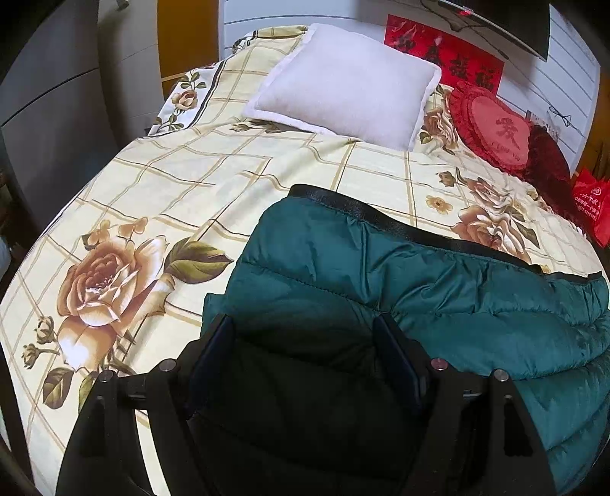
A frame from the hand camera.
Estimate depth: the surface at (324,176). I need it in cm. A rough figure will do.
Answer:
Roughly 32 cm from the viewpoint.
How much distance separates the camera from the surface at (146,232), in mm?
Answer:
The surface at (146,232) sits about 225 mm away.
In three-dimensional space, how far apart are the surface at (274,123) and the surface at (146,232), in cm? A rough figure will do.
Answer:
I'd say 38 cm.
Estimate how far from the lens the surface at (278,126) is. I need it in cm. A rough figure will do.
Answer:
46 cm.
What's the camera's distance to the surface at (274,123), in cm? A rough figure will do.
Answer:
47 cm, roughly.
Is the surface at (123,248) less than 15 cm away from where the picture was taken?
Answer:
No.
